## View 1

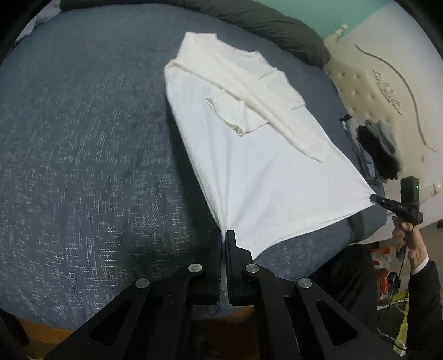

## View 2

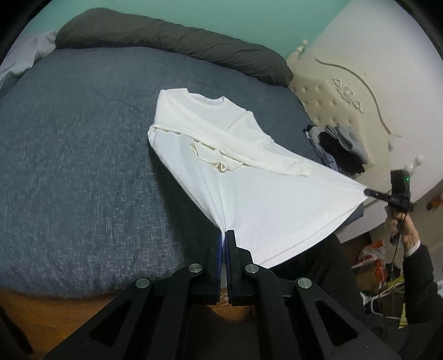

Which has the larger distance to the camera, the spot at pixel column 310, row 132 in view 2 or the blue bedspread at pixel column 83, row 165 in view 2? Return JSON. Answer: {"answer": "spot at pixel column 310, row 132 in view 2"}
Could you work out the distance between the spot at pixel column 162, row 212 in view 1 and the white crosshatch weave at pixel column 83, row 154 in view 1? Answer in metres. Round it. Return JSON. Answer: {"answer_m": 0.14}
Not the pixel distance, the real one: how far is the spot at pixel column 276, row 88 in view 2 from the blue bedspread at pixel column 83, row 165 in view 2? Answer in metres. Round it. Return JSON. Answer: {"answer_m": 1.37}
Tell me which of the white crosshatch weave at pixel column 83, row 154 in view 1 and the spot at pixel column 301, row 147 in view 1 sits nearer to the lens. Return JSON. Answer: {"answer": "white crosshatch weave at pixel column 83, row 154 in view 1"}
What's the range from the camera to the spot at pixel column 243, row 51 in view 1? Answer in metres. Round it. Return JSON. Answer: {"answer_m": 0.47}
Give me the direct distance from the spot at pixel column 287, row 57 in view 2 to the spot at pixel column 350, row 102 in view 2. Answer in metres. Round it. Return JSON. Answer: {"answer_m": 0.78}
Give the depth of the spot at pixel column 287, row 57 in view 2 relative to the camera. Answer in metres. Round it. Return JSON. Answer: {"answer_m": 1.19}
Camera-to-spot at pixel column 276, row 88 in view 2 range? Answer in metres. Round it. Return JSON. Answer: {"answer_m": 1.15}
